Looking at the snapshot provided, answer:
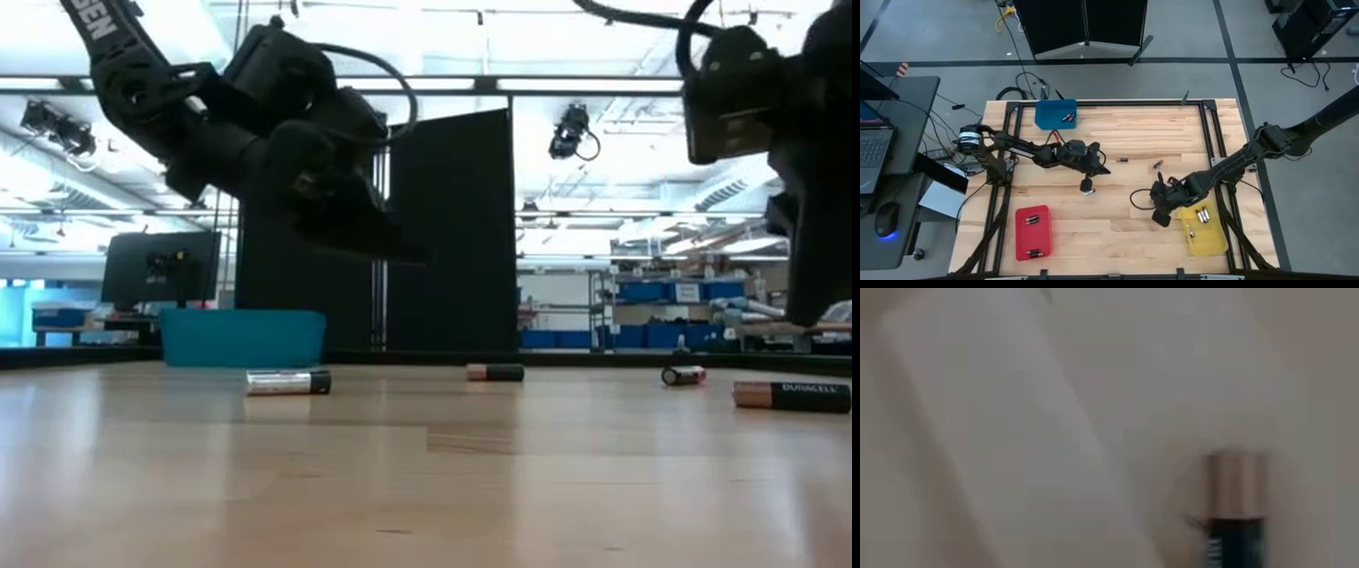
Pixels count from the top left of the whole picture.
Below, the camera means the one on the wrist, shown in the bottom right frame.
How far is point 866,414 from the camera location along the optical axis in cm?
16.3

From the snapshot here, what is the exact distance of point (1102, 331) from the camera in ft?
0.501

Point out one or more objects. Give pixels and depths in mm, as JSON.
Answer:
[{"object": "battery", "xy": [1236, 531], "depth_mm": 134}]

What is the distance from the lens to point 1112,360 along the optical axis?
15.2cm

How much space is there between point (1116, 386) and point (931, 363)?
5.3 centimetres

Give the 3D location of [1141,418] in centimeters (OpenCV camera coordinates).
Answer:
(0.8, -0.2, 14.9)

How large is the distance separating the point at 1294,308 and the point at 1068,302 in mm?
57

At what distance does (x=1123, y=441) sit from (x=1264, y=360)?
1.58 inches

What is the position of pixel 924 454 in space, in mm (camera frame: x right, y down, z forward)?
(-52, 8, 159)

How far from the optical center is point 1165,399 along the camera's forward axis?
5.84 inches

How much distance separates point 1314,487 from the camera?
0.140 metres

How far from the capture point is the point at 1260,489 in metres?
0.141

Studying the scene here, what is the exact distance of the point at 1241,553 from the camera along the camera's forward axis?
0.132 m

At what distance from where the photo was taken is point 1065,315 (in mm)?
155

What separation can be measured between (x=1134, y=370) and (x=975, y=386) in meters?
0.044

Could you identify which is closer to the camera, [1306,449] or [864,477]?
[1306,449]
